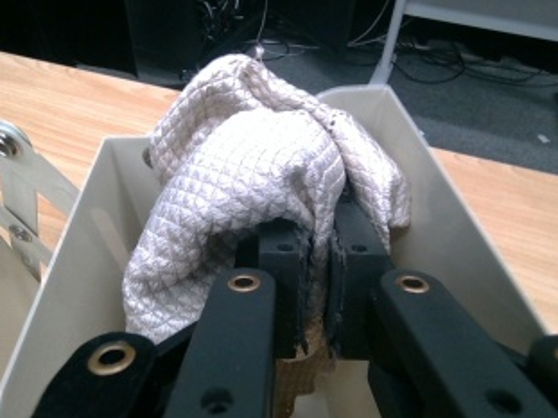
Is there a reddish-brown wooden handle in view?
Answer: No
